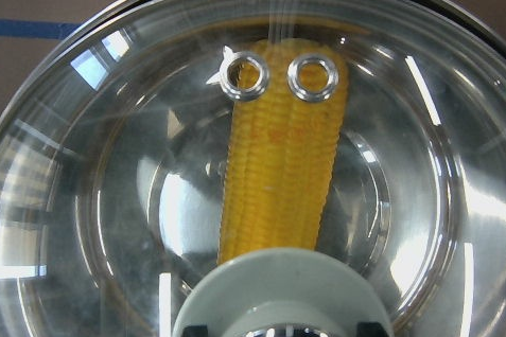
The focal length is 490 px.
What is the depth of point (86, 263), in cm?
22.6
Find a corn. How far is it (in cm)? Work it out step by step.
Location: (282, 137)
Opposite edges: (229, 146), (333, 161)
Span in pixels = √((333 - 229)² + (161 - 146)²) = 105 px
Actual span ≈ 4.9 cm
Depth = focal length × actual span / span in pixels = 490 × 4.9 / 105 = 22.9 cm
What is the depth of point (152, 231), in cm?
27.1
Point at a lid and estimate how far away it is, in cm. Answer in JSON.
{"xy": [87, 230], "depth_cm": 22.4}
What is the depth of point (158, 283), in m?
0.274
